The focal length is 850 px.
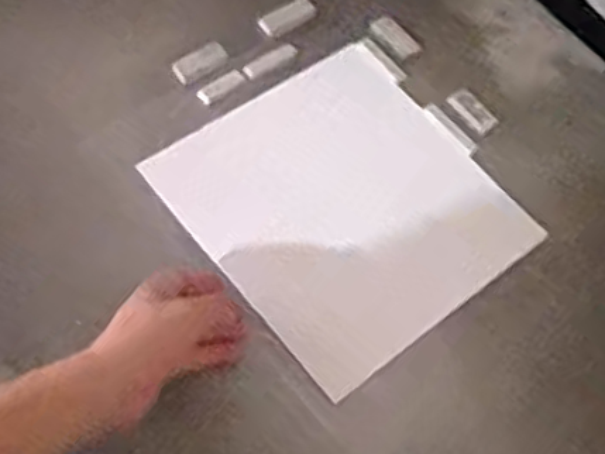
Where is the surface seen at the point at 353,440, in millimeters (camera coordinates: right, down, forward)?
(38, 160, 642)

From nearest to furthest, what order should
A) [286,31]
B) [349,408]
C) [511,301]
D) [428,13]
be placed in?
[349,408] → [511,301] → [286,31] → [428,13]

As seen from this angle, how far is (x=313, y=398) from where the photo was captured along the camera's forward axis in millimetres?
644

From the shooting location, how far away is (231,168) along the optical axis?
73.3 cm

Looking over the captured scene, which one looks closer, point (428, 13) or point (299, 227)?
point (299, 227)

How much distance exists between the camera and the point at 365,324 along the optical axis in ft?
2.253

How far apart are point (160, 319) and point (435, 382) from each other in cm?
24.1

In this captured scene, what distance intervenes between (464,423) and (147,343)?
26.8 centimetres

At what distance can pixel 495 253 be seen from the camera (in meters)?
0.734

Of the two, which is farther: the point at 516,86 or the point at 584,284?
the point at 516,86

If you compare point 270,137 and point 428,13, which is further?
point 428,13

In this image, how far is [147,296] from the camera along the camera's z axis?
0.563 metres

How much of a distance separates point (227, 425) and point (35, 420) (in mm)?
148

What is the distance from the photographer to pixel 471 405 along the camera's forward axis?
0.676 meters

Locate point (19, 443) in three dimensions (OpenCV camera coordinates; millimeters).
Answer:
(-171, 131, 509)

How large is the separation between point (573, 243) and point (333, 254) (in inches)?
8.43

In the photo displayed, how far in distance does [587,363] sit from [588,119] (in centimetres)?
25.4

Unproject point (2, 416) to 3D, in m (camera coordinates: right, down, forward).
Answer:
(-0.178, 0.113, 0.499)

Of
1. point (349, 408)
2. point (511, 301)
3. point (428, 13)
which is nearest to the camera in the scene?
point (349, 408)

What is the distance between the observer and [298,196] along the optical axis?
735 millimetres

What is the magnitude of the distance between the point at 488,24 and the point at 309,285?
36.0cm

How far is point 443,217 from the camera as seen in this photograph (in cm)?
74.7

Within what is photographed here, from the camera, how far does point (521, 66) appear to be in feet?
2.797
